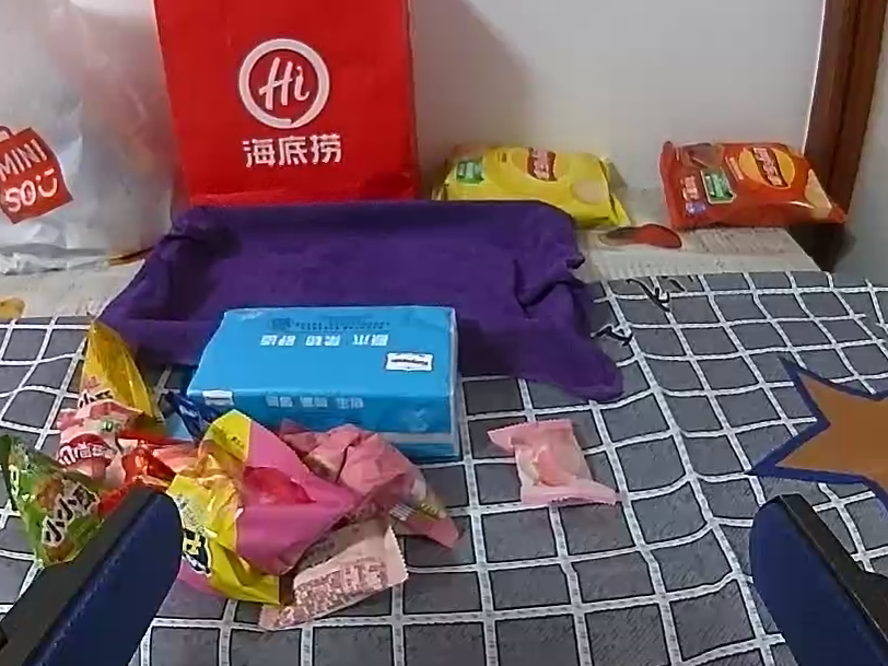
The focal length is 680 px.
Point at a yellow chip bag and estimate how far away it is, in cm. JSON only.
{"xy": [535, 183], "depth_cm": 64.9}
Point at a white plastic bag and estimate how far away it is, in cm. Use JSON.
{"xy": [26, 139], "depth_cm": 52.5}
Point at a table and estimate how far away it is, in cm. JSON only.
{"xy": [562, 653], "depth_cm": 28.0}
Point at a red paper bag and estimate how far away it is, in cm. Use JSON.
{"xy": [289, 73], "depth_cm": 56.5}
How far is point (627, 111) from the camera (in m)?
0.703
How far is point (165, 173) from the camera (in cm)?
63.5
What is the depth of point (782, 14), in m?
0.638
